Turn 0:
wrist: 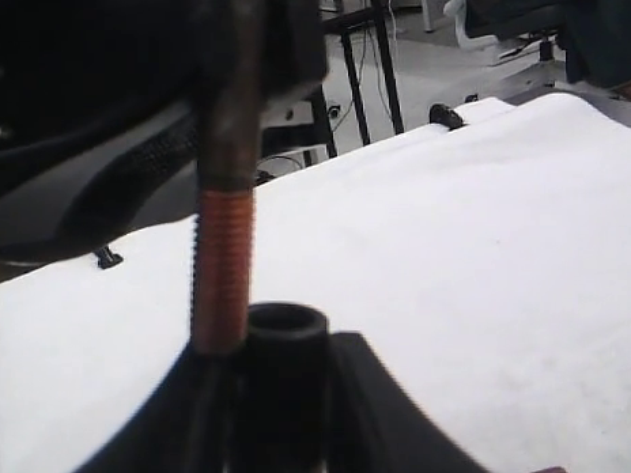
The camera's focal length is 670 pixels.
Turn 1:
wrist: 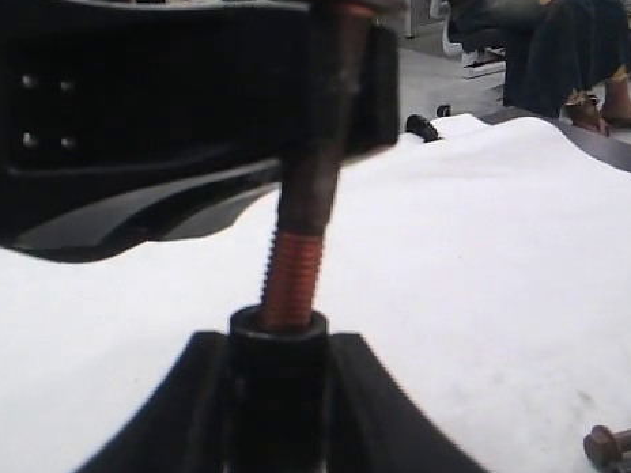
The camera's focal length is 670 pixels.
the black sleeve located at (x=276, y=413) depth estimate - 10.7 centimetres
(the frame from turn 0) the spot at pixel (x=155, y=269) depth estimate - 60.0 centimetres
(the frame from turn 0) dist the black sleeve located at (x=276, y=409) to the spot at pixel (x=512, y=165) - 57.2 centimetres
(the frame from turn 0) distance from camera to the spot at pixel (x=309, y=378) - 10.7 centimetres
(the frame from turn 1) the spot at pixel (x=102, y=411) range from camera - 41.1 centimetres
